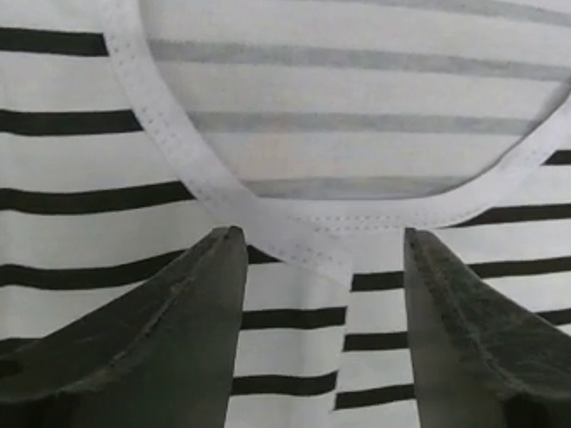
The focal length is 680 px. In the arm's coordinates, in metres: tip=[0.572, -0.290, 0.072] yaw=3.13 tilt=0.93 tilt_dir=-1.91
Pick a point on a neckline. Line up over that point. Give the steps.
Neckline: at (301, 233)
Going straight down, the gripper lands at: (267, 225)
Gap right in the image ≈ 0.010 m
Gap up in the image ≈ -0.003 m
Image right, in the arm's axes = (cos(yaw), sin(yaw)) = (cos(3.13), sin(3.13)) = (-1.000, 0.012)
Image up, in the arm's axes = (-sin(yaw), cos(yaw)) = (-0.012, -1.000)
Move = gap right × image right + gap up × image up = 0.010 × (-1.000, 0.012) + (-0.003) × (-0.012, -1.000) = (-0.010, 0.003) m
Target = tip + move = (0.572, -0.290) + (-0.010, 0.003) = (0.562, -0.287) m
Distance to move = √((-0.010)² + 0.003²) = 0.010 m
Lined up to begin with (within 0.02 m)? 0.010 < 0.02, so yes
